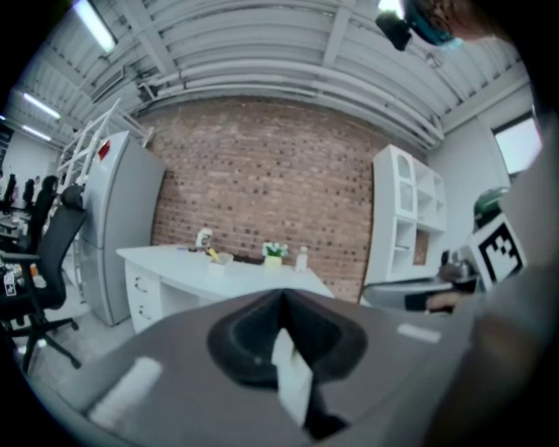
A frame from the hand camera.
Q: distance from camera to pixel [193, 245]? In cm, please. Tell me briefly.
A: Maybe 102.1 cm.
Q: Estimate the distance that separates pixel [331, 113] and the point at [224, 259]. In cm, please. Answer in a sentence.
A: It comes to 178.1 cm.
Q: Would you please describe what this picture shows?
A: This is a wide, fisheye view of a room with a brick wall, a white desk, a tall grey refrigerator, a black office chair and white shelving, with a dark surface and blurry gripper parts in the foreground.
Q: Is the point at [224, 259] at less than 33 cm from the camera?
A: no
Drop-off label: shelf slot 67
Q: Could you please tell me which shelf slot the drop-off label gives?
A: The drop-off label gives shelf slot 67.
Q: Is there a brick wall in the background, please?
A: Yes, there is a brick wall in the background.
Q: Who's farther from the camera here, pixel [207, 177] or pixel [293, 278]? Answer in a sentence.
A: Pixel [207, 177] is further away.
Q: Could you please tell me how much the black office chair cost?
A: I'm afraid the photo can't tell me what the chair cost.
